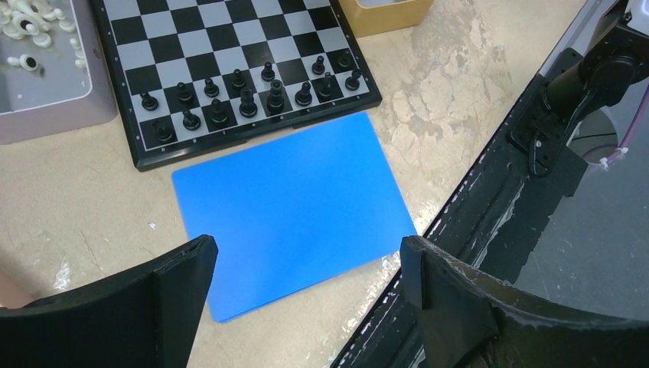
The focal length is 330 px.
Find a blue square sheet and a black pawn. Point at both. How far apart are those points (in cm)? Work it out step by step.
Blue square sheet: pixel (294, 201), depth: about 34.9 cm
Black pawn: pixel (149, 101), depth: about 33.7 cm
Offset in the image plane: about 18.1 cm
Depth offset = 34.9 - 33.7 = 1.2 cm
Total distance = sqrt(offset in the image plane^2 + depth offset^2) = sqrt(18.1^2 + 1.2^2) = 18.1 cm
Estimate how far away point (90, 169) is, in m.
0.329
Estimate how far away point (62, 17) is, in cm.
35.3
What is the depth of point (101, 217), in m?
0.319
